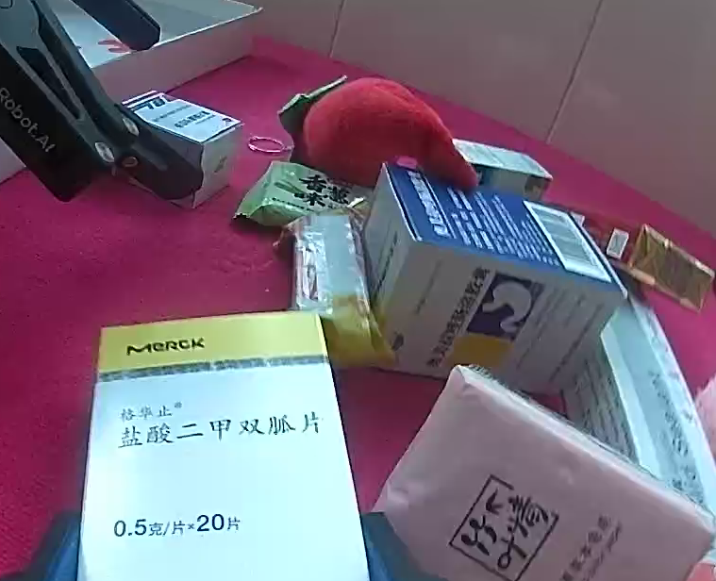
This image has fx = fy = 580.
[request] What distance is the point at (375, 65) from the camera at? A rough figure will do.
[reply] about 48 cm
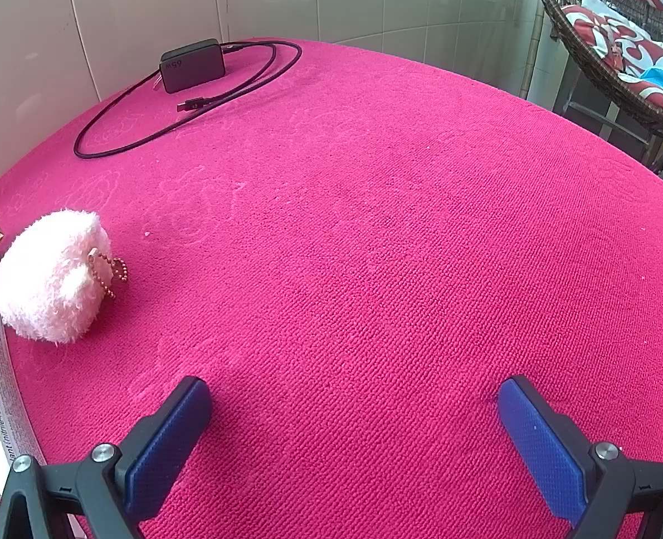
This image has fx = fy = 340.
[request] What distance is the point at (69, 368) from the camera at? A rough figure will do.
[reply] about 12 cm
